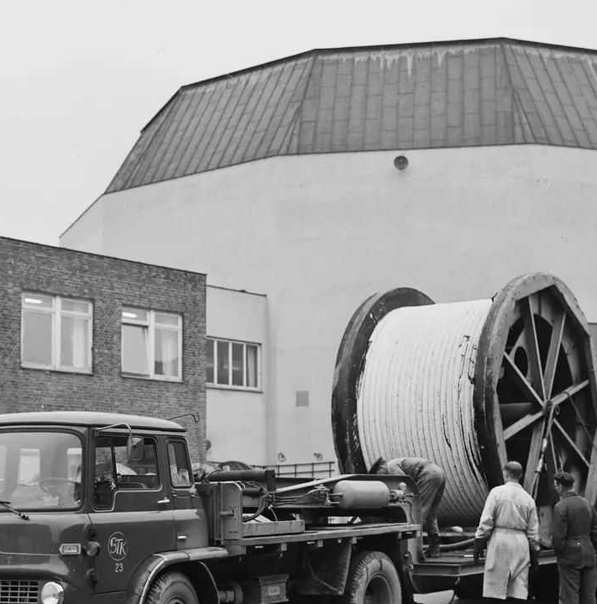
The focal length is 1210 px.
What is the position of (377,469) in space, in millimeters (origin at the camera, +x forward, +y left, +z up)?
(13264, -872, -1846)

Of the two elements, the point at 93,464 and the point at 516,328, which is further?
the point at 516,328

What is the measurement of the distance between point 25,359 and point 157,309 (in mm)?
4454

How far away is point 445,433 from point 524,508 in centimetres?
187

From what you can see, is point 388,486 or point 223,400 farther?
point 223,400

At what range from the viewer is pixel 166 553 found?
927cm

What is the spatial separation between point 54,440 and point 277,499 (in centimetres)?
327

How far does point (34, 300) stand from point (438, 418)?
1625cm

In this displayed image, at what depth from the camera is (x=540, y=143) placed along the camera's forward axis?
1556 inches

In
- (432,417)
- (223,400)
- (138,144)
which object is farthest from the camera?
(138,144)

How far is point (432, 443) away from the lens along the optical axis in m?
13.7

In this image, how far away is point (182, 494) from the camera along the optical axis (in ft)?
32.0

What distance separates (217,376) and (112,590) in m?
28.8

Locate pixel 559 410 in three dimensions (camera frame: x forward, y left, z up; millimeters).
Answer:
(15955, -3478, -1443)

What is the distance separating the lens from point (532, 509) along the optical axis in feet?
39.2

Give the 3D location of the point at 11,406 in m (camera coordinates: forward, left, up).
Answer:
(27.10, 6.42, -2.33)

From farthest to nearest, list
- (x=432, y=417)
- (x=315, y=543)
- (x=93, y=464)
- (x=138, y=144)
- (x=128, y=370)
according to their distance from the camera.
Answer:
(x=138, y=144)
(x=128, y=370)
(x=432, y=417)
(x=315, y=543)
(x=93, y=464)

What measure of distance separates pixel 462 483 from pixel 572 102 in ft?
101

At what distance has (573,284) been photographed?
39104mm

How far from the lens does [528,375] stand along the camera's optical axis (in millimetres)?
15424

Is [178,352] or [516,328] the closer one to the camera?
[516,328]

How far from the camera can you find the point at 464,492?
44.8 feet

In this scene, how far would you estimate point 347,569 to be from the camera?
1102 centimetres
